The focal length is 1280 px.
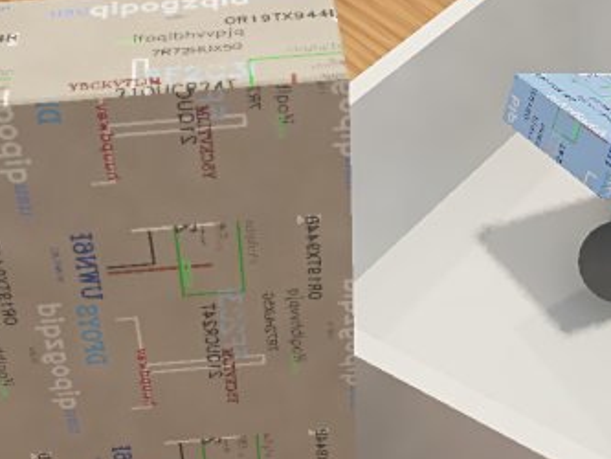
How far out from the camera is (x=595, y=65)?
0.809 metres

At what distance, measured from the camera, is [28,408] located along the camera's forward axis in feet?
1.201

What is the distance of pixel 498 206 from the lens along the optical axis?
0.738 m

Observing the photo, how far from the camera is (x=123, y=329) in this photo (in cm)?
34.9

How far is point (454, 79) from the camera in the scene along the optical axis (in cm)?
69.6

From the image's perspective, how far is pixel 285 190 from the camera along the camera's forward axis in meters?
0.323
